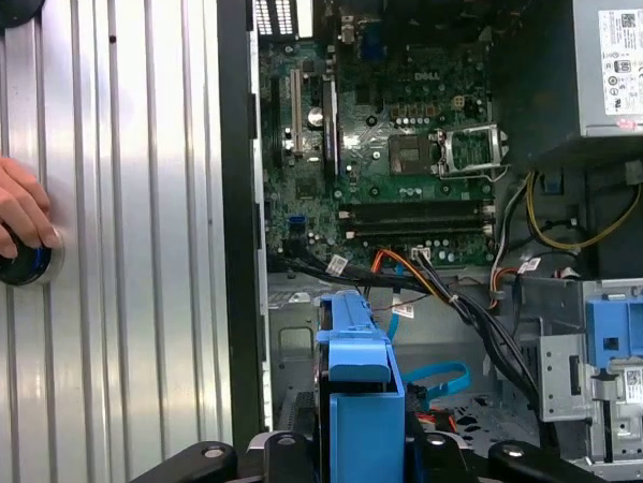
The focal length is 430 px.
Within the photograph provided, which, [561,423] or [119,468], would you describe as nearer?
[561,423]

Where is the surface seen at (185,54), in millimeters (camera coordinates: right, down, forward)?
(-150, -206, 469)

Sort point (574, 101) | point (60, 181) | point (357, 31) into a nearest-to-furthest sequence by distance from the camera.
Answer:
point (574, 101) < point (357, 31) < point (60, 181)

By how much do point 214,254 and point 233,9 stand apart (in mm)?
251

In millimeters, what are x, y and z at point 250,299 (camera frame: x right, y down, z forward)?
(-47, 39, 285)

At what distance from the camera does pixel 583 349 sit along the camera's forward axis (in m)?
0.298

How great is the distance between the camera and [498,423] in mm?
386

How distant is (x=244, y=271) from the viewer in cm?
28.5

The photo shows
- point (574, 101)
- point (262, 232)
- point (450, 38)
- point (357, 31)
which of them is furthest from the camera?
point (357, 31)

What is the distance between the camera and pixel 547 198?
45.9 centimetres

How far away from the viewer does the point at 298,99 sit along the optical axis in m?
0.440

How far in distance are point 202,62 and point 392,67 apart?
0.207 meters

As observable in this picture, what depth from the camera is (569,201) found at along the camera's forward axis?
459 millimetres

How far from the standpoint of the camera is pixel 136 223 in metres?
0.461

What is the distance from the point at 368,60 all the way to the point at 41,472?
0.560 m

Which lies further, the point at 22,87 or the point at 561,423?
the point at 22,87

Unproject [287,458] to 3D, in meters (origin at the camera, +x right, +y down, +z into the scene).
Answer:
(-0.008, 0.053, 0.102)

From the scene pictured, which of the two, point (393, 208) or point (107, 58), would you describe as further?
point (107, 58)

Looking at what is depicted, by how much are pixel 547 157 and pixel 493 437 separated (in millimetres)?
251

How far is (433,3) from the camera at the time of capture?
0.351m

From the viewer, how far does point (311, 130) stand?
0.445 metres

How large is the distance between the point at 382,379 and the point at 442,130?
0.379 m

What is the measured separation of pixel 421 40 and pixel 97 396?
493 millimetres
